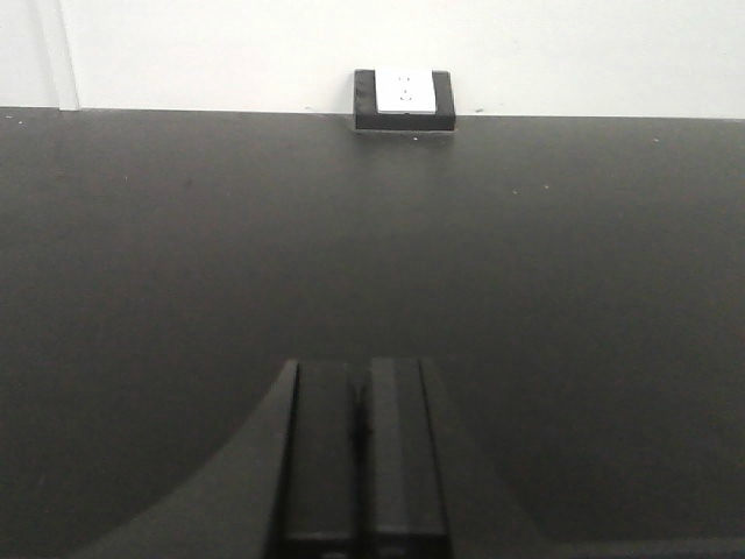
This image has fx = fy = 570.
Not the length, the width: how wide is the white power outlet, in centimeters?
8.6
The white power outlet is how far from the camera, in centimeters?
84.2
